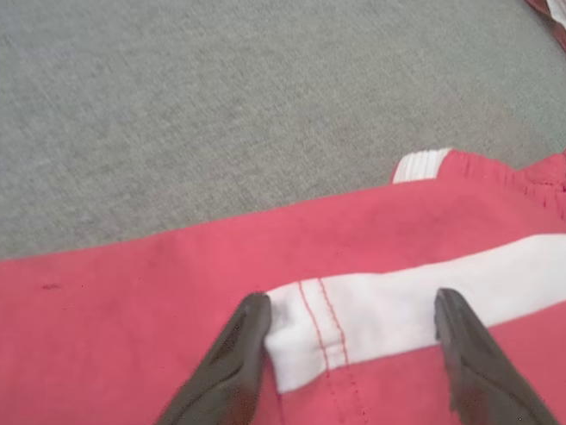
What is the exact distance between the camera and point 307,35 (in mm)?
209

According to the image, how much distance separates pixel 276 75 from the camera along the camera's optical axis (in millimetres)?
189

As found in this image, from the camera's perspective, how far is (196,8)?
196 millimetres

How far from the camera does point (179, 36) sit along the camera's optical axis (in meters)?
0.185

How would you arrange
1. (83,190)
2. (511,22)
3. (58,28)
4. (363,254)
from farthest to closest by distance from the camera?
1. (511,22)
2. (58,28)
3. (83,190)
4. (363,254)

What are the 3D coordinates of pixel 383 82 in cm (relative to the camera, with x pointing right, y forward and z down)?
(5.0, 21.0, -6.4)

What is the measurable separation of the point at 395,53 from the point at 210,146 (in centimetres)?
12.1

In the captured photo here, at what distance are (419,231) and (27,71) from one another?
0.139m

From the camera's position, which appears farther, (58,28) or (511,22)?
(511,22)

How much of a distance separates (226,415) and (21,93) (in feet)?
0.430

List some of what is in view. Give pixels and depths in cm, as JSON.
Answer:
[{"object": "garment", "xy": [57, 352], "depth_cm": 9.4}]

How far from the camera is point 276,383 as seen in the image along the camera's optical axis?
92 millimetres

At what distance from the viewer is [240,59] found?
0.188 meters

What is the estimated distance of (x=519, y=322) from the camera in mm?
102

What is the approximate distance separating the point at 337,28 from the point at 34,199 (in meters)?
0.157

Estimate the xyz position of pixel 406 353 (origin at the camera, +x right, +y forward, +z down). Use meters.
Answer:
(0.029, 0.094, 0.033)

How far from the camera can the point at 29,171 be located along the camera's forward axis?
0.458ft

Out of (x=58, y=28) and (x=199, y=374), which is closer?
(x=199, y=374)
